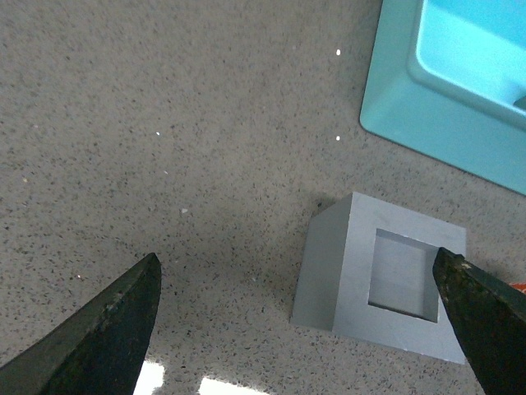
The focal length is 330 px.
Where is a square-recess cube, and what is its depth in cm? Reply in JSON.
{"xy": [367, 287], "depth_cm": 19.6}
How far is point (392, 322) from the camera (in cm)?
19.2
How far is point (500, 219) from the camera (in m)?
0.341
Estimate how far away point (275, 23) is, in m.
0.350
